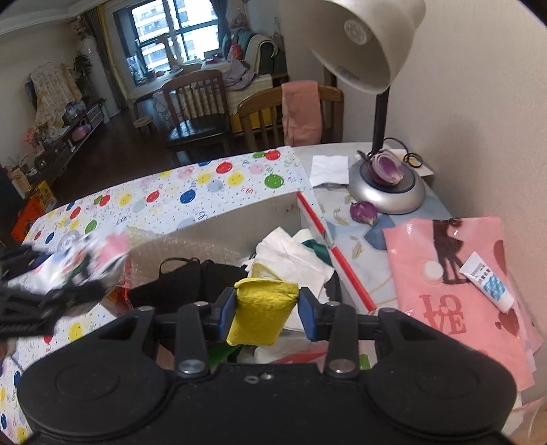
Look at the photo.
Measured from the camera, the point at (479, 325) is 0.27m away.
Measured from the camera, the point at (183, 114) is 1.65m away.
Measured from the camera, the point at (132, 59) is 3.34m away.
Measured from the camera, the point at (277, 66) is 1.64m away.
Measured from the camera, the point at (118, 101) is 3.59m away.
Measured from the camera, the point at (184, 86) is 1.49m away.
